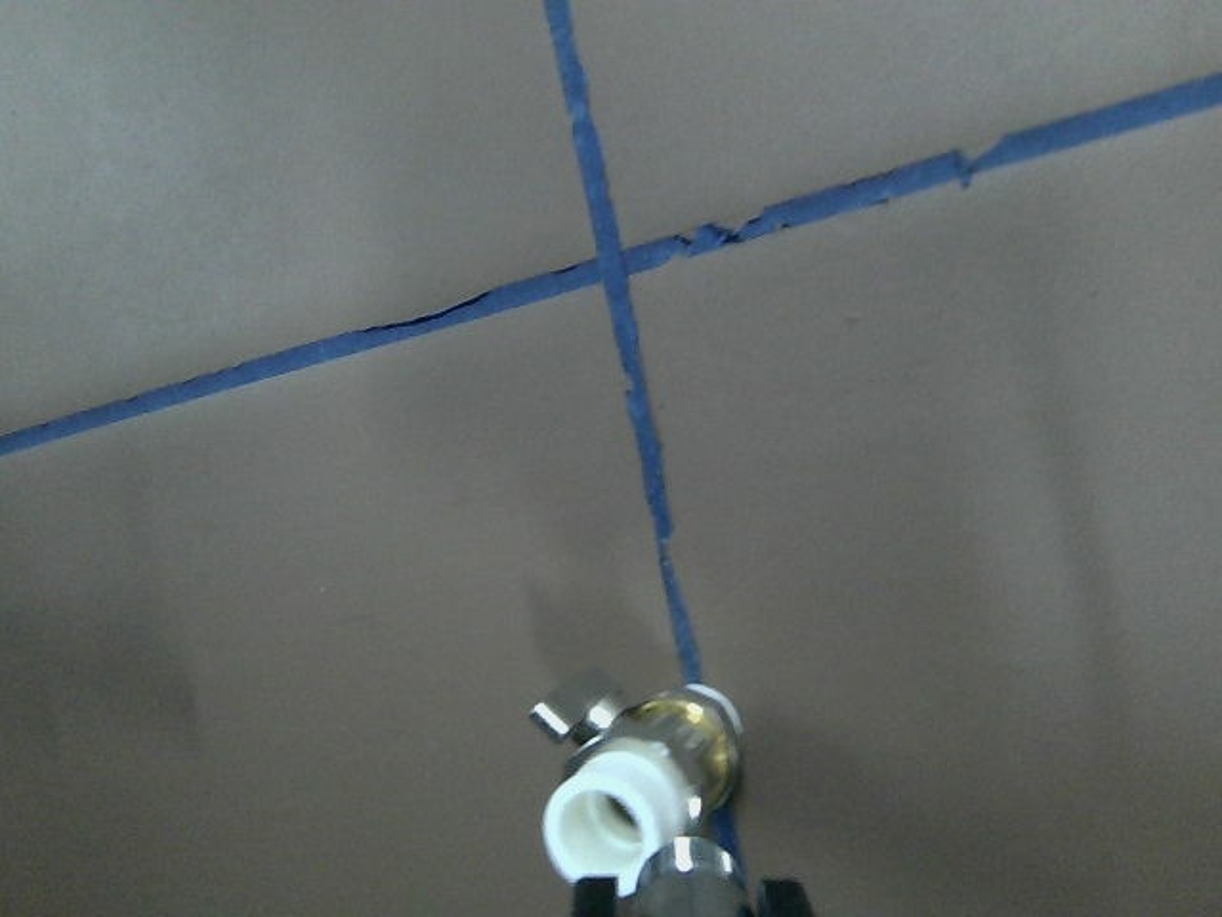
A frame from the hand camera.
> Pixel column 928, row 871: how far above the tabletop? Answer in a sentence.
Measured up from the tabletop, pixel column 928, row 871 is at 0.0 centimetres.
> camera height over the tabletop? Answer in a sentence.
The lens's height over the tabletop is 30.0 centimetres.
